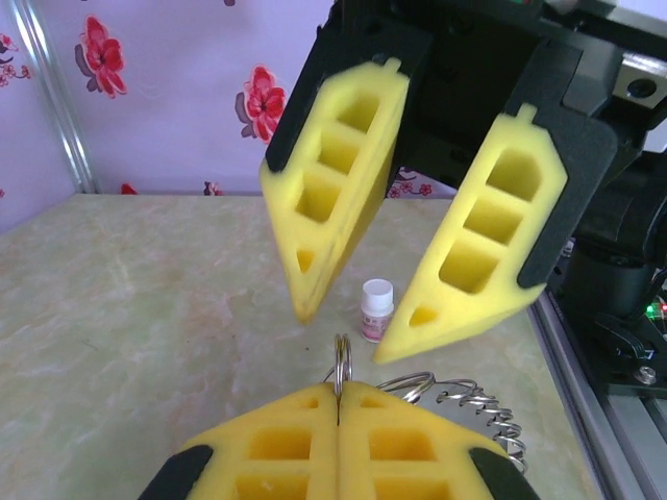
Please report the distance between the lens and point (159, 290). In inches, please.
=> 18 inches.
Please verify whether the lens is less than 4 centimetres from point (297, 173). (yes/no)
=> no
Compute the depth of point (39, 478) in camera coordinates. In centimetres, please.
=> Roughly 26 centimetres from the viewpoint.
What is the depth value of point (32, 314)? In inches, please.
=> Its depth is about 17 inches.
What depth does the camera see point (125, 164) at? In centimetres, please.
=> Maybe 75 centimetres.
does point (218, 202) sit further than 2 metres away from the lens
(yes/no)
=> no
